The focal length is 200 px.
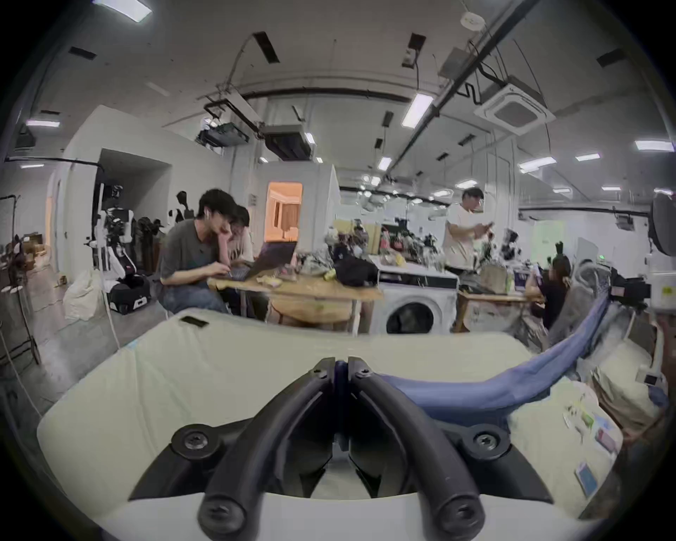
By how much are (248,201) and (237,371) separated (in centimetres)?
578.5

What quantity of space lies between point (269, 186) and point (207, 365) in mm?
6069

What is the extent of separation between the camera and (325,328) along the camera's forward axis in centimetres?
132.7

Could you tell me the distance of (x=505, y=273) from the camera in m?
1.177

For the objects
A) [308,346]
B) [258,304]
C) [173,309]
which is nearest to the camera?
[308,346]

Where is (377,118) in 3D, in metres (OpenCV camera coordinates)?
(1.333, -5.196, 5.486)

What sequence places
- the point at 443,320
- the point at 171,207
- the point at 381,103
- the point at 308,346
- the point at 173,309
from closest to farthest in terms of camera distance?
the point at 308,346
the point at 173,309
the point at 443,320
the point at 171,207
the point at 381,103

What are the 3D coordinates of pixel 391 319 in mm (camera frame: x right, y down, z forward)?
(361, 330, 1299)

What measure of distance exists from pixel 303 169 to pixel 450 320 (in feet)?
18.889

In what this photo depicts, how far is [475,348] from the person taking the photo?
2.700ft

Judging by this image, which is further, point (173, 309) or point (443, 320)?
point (443, 320)

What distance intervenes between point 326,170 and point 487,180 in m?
5.342

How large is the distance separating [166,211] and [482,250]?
25.312ft

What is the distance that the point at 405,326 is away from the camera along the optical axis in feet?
4.318

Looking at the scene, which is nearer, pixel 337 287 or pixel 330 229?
pixel 337 287

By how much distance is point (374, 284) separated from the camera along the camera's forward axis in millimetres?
1230

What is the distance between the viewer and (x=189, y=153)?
3363mm

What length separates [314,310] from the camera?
1.482 meters

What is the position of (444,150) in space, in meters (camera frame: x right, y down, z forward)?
(4.497, -5.104, 6.725)

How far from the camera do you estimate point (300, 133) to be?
160.14 inches

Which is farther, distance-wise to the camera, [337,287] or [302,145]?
[302,145]

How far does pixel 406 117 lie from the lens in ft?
9.584

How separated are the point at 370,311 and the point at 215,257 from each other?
1.075 m
